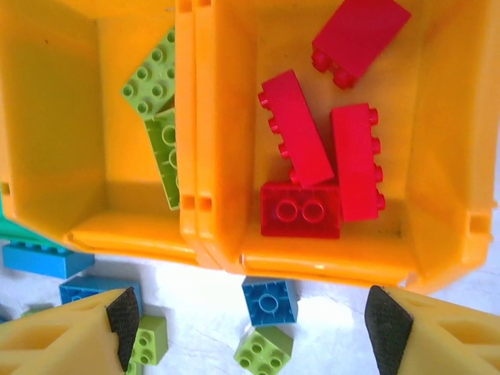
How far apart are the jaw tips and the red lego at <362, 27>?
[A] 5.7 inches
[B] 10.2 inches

[A]

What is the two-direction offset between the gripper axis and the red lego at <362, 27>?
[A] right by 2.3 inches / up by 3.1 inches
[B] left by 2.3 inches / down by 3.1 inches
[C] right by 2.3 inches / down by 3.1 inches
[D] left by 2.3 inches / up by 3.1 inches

[A]

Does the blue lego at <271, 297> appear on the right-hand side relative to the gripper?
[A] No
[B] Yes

[B]

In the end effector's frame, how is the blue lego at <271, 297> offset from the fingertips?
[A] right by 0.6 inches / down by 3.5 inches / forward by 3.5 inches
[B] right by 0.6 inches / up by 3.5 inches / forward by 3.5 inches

[A]

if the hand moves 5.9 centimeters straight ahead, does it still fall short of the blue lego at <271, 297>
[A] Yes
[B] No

[A]

